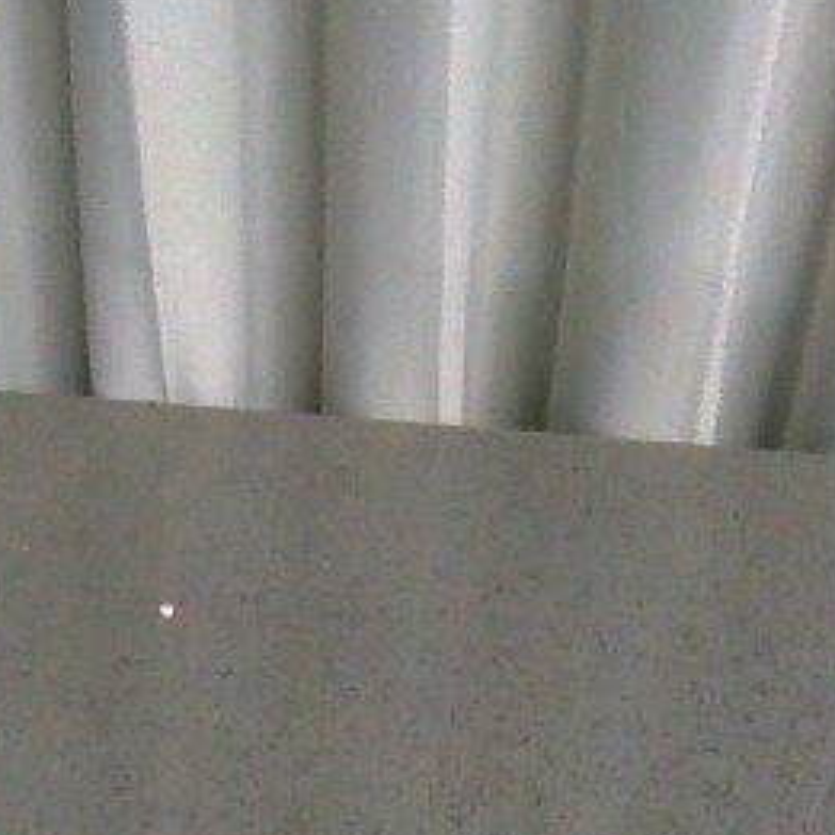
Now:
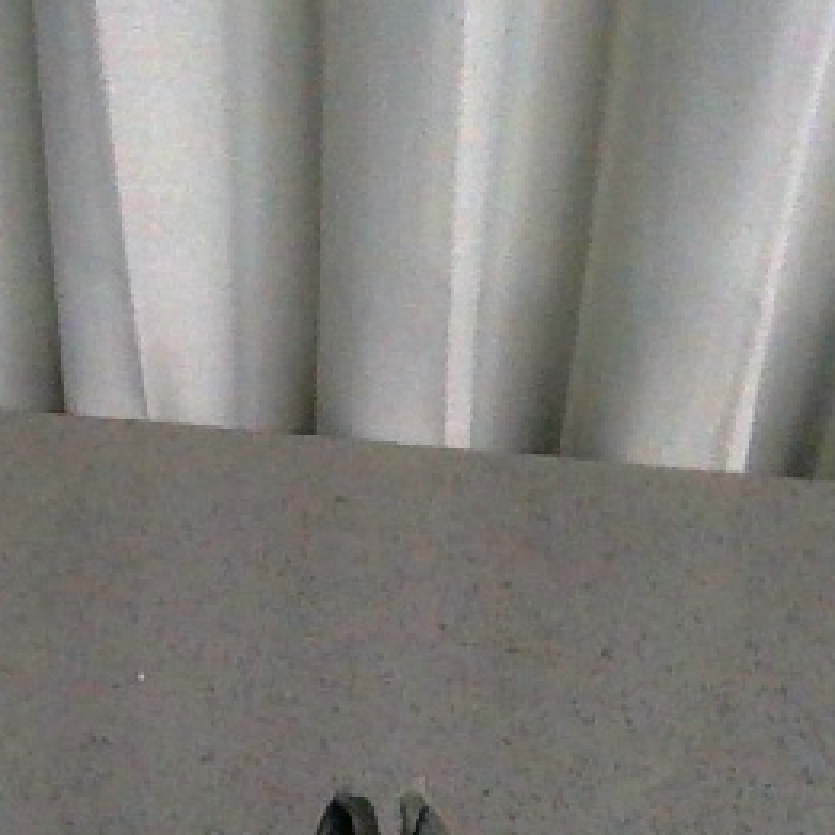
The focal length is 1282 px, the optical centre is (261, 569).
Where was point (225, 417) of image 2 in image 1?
[238, 398]
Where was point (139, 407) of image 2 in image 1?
[160, 391]
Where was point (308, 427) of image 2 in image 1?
[314, 406]
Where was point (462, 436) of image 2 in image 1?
[454, 413]
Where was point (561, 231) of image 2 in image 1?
[542, 223]
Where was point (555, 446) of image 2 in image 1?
[540, 421]
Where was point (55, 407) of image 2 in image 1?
[83, 391]
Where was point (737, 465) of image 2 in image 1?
[705, 437]
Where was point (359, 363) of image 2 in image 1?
[361, 344]
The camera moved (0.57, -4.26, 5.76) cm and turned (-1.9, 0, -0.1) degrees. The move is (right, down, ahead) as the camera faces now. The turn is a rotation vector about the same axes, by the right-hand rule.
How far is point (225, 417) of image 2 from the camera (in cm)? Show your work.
Match in image 1: (238, 398)
Lens distortion: small
Corrected for the turn = (238, 398) rotated by (1.9, 0, 0.1) degrees = (238, 354)
Shift in y = 354 - 417 = -63 px
Pixels from centre = 354 - 569 = -215 px
Depth = (focal length * move down - pixels from centre * move ahead) / shift = (1282 * (-4.26) - (-215) * 5.76) / (-63) = (-5461.32 - (-1238.4)) / (-63) = -4222.92 / (-63) = 67.0 cm
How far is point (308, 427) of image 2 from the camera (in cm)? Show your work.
Match in image 1: (314, 406)
Lens distortion: small
Corrected for the turn = (314, 406) rotated by (1.9, 0, 0.1) degrees = (315, 363)
Shift in y = 363 - 427 = -64 px
Pixels from centre = 363 - 569 = -206 px
Depth = (focal length * move down - pixels from centre * move ahead) / shift = (1282 * (-4.26) - (-206) * 5.76) / (-64) = (-5461.32 - (-1186.56)) / (-64) = -4274.76 / (-64) = 66.8 cm
